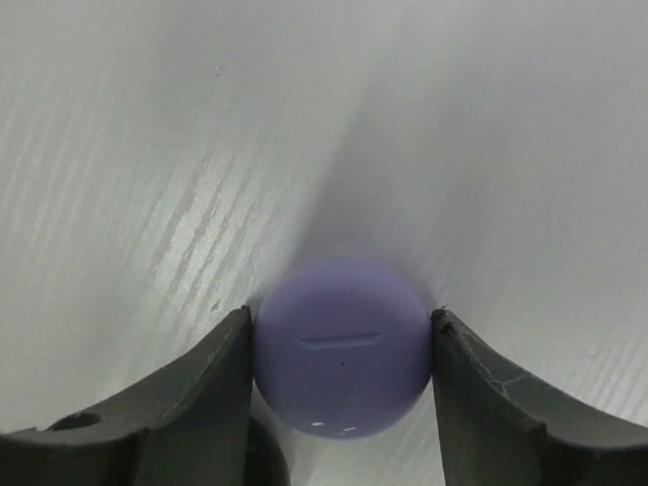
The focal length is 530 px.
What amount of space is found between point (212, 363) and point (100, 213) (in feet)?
0.222

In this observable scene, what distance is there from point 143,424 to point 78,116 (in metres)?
0.103

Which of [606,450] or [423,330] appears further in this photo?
[423,330]

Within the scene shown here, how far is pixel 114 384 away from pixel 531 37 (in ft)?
0.497

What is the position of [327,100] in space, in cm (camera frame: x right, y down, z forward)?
(0.1, -3.8, 14.3)

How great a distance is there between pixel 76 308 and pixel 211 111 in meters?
0.068

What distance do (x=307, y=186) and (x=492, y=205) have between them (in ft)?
0.168

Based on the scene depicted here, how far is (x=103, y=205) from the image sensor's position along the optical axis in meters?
0.149

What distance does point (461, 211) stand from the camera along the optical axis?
0.145 metres

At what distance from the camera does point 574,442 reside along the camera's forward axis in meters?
0.059

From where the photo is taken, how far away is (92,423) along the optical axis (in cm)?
7.4

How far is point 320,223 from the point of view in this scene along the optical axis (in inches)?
5.78

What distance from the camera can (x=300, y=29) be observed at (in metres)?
0.142

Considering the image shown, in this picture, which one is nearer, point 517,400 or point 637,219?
point 517,400

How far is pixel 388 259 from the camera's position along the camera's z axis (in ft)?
0.482

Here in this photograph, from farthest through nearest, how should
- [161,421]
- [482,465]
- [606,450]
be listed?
[482,465], [161,421], [606,450]

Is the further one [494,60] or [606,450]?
[494,60]

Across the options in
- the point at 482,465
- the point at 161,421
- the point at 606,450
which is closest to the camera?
the point at 606,450

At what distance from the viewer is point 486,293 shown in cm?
14.7

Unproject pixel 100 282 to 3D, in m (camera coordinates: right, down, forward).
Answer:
(-0.063, 0.011, 0.152)

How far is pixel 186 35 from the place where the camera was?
0.143 m

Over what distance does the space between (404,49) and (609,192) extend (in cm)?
6.9

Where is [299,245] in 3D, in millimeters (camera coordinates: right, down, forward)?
(-7, 1, 148)
